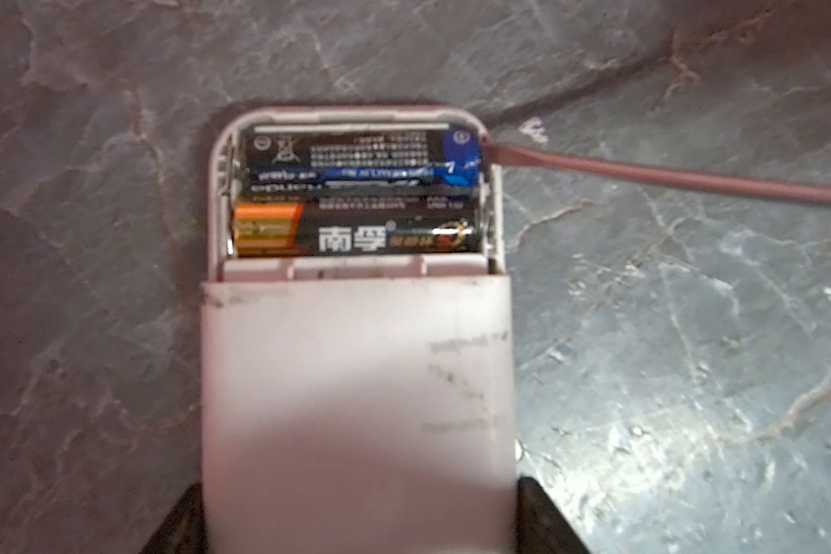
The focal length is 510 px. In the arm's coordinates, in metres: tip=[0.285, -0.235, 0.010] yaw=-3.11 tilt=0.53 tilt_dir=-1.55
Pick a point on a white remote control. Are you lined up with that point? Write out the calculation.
White remote control: pixel (357, 400)
Where the gripper would land: (355, 515)
Offset right in the picture: about 0.001 m
Offset up in the picture: about 0.022 m
Picture right, in the arm's axes = (cos(yaw), sin(yaw)) = (cos(-3.11), sin(-3.11)) = (-1.000, -0.032)
Picture up, in the arm's axes = (-sin(yaw), cos(yaw)) = (0.032, -1.000)
Move = offset right * picture right + offset up * picture up = 0.001 * (-1.000, -0.032) + 0.022 * (0.032, -1.000) = (0.000, -0.022) m
Goal = tip + move = (0.285, -0.235) + (0.000, -0.022) = (0.285, -0.257) m
Length of the move = sqrt(0.000^2 + (-0.022)^2) = 0.022 m
Lined up (within 0.02 m)? 0.022 >= 0.02, so no
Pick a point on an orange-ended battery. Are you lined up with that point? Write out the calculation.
Orange-ended battery: pixel (347, 235)
Where the gripper would land: (355, 515)
Offset right in the picture: about -0.001 m
Offset up in the picture: about 0.048 m
Picture right, in the arm's axes = (cos(yaw), sin(yaw)) = (cos(-3.11), sin(-3.11)) = (-1.000, -0.032)
Picture up, in the arm's axes = (-sin(yaw), cos(yaw)) = (0.032, -1.000)
Move = offset right * picture right + offset up * picture up = -0.001 * (-1.000, -0.032) + 0.048 * (0.032, -1.000) = (0.003, -0.048) m
Goal = tip + move = (0.285, -0.235) + (0.003, -0.048) = (0.288, -0.283) m
Length of the move = sqrt(0.003^2 + (-0.048)^2) = 0.048 m
Lined up (within 0.02 m)? 0.048 >= 0.02, so no
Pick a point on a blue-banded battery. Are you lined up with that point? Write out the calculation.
Blue-banded battery: pixel (369, 164)
Where the gripper would land: (355, 515)
Offset right in the picture: about 0.003 m
Offset up in the picture: about 0.060 m
Picture right, in the arm's axes = (cos(yaw), sin(yaw)) = (cos(-3.11), sin(-3.11)) = (-1.000, -0.032)
Picture up, in the arm's axes = (-sin(yaw), cos(yaw)) = (0.032, -1.000)
Move = offset right * picture right + offset up * picture up = 0.003 * (-1.000, -0.032) + 0.060 * (0.032, -1.000) = (-0.001, -0.060) m
Goal = tip + move = (0.285, -0.235) + (-0.001, -0.060) = (0.284, -0.295) m
Length of the move = sqrt((-0.001)^2 + (-0.060)^2) = 0.060 m
Lined up (within 0.02 m)? 0.060 >= 0.02, so no
